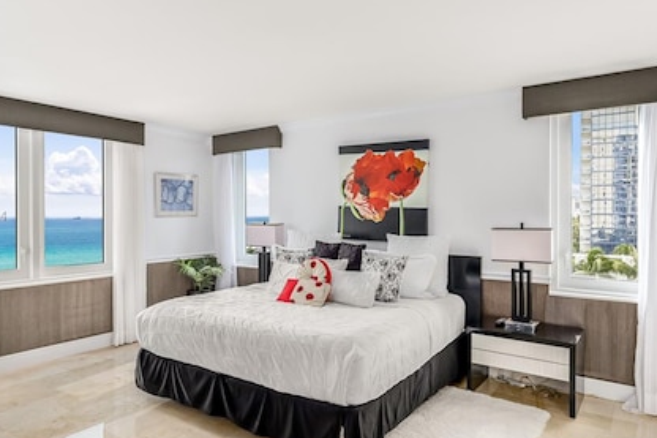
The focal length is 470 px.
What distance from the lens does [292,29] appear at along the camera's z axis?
106 inches

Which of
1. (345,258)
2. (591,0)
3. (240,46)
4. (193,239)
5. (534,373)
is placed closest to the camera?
(591,0)

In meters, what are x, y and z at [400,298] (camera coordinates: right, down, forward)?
(0.61, 0.67, 4.05)

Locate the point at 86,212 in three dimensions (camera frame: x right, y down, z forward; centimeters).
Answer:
(-258, -7, 491)

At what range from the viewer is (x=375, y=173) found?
4.83m

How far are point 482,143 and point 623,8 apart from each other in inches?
73.3

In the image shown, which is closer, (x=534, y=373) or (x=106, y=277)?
(x=534, y=373)

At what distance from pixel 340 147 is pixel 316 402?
2966 mm

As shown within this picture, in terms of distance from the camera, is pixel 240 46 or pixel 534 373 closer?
pixel 240 46

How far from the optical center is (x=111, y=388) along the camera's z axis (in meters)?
3.83

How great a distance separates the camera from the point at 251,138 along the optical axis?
223 inches

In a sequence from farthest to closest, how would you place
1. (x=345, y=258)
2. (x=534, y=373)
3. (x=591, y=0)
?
(x=345, y=258), (x=534, y=373), (x=591, y=0)

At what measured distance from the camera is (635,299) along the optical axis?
11.9ft

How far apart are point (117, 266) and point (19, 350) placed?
1182 millimetres

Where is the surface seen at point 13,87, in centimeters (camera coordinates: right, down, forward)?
(-258, -107, 374)

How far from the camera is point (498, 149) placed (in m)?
4.22

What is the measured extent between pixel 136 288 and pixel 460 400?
140 inches

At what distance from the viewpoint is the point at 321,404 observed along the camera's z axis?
108 inches

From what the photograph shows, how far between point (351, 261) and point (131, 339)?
2.71m

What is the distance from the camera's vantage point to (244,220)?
608 cm

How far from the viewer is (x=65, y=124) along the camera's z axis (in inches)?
175

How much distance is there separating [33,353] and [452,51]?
4511mm
